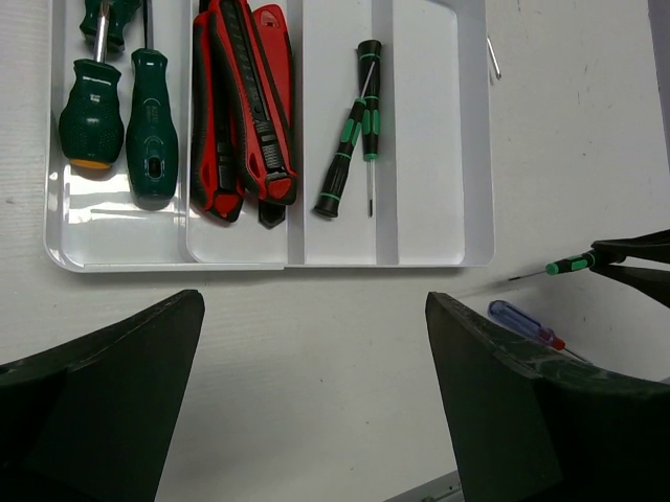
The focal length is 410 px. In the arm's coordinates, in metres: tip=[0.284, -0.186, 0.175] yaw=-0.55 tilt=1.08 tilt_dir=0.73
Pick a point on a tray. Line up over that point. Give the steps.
Tray: at (433, 211)
Going straight down, the gripper lands at: (214, 301)
Error right in the picture ≈ 0.196 m
Error up in the picture ≈ 0.085 m
Picture right, in the arm's axes = (cos(yaw), sin(yaw)) = (cos(-0.55), sin(-0.55)) = (0.853, -0.523)
Picture up, in the arm's axes = (-sin(yaw), cos(yaw)) = (0.523, 0.853)
Move = error right × picture right + error up × picture up = 0.196 × (0.853, -0.523) + 0.085 × (0.523, 0.853) = (0.212, -0.030) m
New position = tip + move = (0.284, -0.186) + (0.212, -0.030) = (0.496, -0.216) m
Length of the move = √(0.212² + (-0.030)²) = 0.214 m
Lined up already (within 0.02 m)? 0.214 ≥ 0.02, so no
